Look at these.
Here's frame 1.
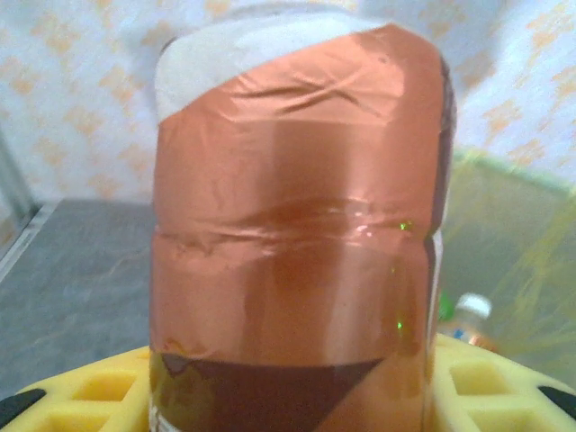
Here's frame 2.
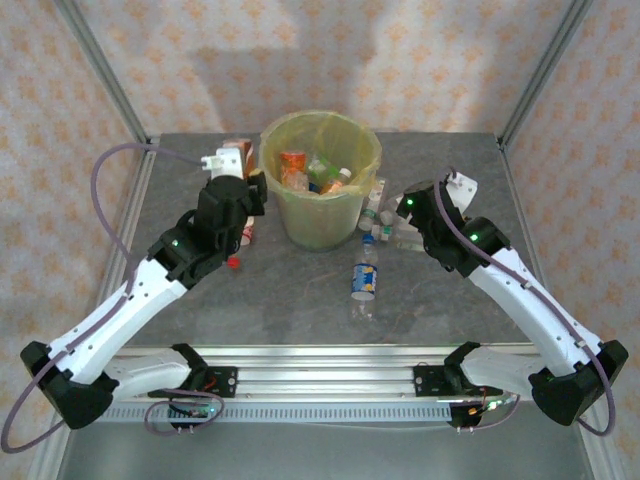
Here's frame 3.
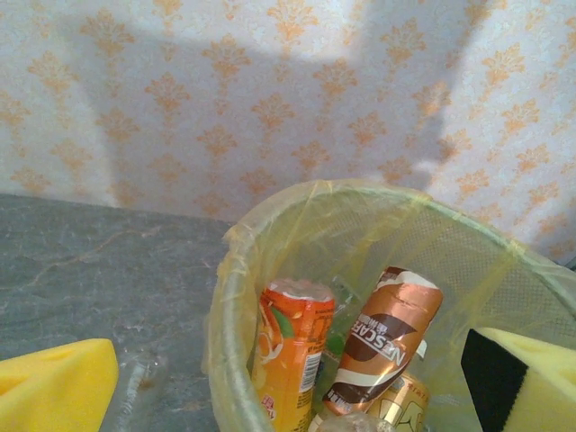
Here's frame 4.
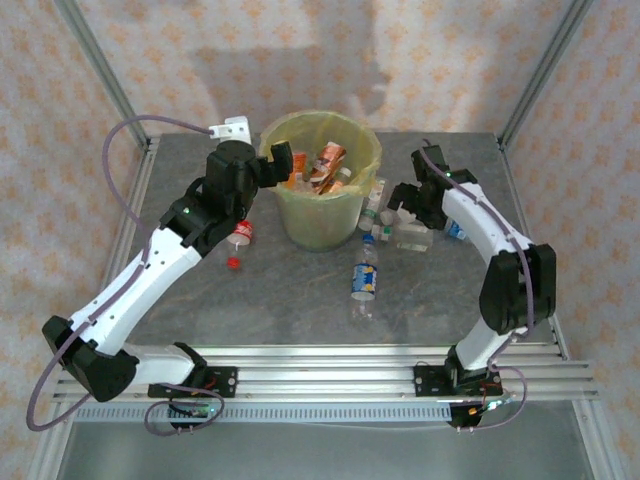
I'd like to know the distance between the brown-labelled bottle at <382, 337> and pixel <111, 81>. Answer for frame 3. Roughly 44.5 cm
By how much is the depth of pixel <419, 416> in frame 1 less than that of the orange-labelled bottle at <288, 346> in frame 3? 22.1 cm
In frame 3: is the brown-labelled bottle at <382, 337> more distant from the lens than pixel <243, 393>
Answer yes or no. Yes
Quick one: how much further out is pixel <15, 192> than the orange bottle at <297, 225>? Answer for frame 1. Roughly 54.7 cm
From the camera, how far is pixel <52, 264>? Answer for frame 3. Roughly 50.2 cm
